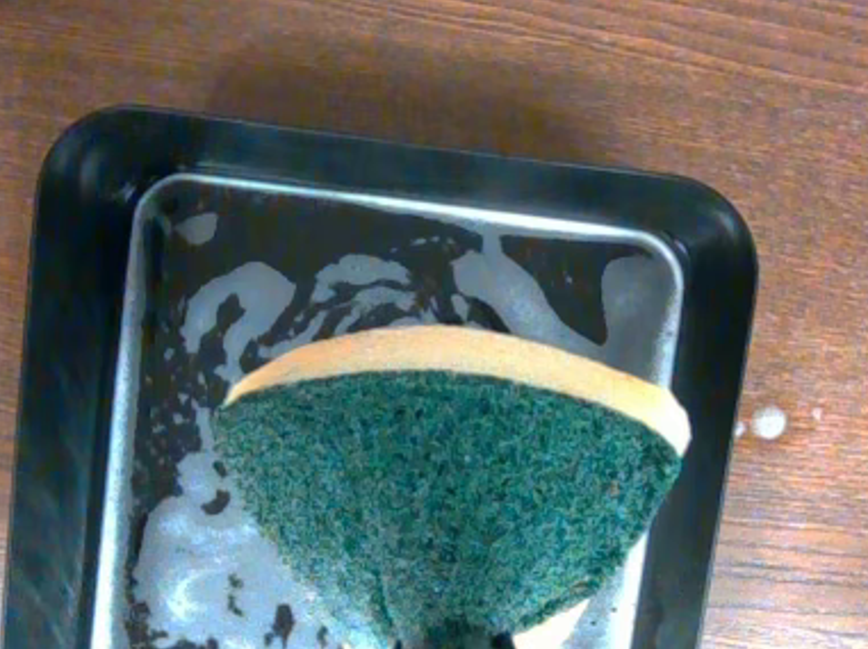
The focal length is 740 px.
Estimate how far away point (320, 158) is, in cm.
21.3
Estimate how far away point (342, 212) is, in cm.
22.6
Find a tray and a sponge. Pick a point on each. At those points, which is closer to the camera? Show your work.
Tray: pixel (240, 240), depth ≈ 22.7 cm
Sponge: pixel (452, 456), depth ≈ 8.9 cm
Compare the depths: 8.9 < 22.7
Answer: sponge
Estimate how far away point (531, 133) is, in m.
0.228
